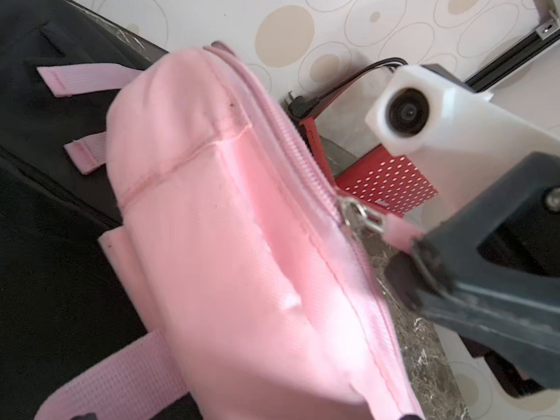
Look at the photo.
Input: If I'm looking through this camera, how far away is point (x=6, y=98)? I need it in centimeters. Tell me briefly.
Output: That's 23.8 centimetres.
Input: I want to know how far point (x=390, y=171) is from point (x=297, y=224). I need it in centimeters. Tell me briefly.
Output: Roughly 54.4 centimetres.
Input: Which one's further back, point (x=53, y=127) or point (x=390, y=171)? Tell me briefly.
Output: Point (x=390, y=171) lies farther out.
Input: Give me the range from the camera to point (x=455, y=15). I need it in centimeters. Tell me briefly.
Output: I'd estimate 67.5 centimetres.
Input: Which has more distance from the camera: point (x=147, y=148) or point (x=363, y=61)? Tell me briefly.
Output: I think point (x=363, y=61).
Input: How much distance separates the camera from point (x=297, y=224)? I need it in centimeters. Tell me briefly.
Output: Point (x=297, y=224) sits about 10.3 centimetres away.
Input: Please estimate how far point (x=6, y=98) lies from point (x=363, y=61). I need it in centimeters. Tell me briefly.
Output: It's about 61.6 centimetres.
